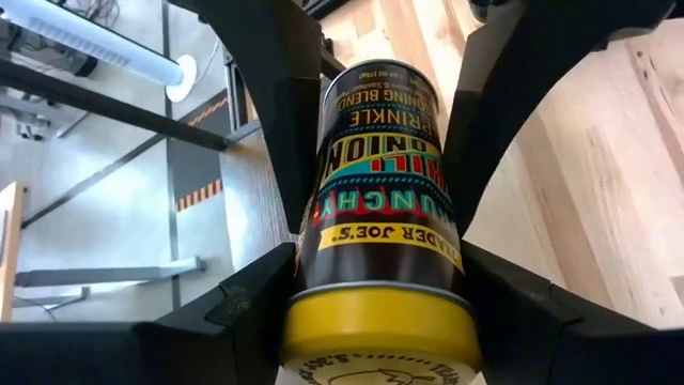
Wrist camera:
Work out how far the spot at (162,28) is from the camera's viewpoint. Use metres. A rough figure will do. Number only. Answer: 2.50
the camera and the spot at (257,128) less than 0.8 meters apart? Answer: Yes.
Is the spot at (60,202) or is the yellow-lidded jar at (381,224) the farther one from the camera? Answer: spot at (60,202)
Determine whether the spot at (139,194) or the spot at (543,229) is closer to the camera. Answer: spot at (543,229)
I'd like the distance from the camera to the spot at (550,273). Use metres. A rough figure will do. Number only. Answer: 0.33
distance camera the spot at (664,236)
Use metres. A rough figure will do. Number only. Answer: 0.29
